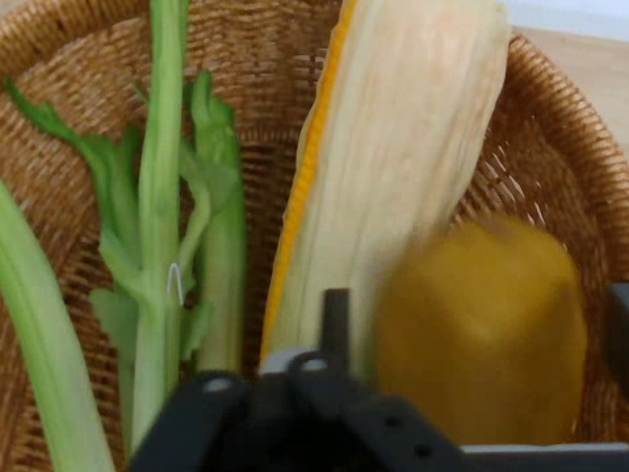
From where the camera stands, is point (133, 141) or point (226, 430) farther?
point (133, 141)

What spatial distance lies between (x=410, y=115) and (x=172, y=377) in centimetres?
11.6

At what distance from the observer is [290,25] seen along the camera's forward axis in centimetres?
28.9

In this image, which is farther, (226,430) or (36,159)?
(36,159)

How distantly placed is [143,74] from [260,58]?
0.04 m

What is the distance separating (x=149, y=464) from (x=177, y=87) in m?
0.17

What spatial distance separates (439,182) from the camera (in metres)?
0.23

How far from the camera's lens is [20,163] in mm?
293

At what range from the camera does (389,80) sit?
21.7cm

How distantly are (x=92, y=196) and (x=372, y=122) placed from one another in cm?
13.7

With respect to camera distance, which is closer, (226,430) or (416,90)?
(226,430)

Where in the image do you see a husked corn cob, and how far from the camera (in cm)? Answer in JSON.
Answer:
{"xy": [389, 155], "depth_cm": 22.3}

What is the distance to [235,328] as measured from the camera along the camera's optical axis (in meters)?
0.28

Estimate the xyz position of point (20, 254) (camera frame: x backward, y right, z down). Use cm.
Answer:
(-24.7, -8.9, 0.6)

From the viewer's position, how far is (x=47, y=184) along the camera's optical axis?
0.990ft

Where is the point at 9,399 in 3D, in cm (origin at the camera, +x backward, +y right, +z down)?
(-29.8, -11.1, 5.9)

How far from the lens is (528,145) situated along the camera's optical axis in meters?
0.27

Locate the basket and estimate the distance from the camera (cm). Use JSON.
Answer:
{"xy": [560, 130], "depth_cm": 25.5}

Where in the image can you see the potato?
[481,328]

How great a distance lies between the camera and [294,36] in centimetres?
29.2
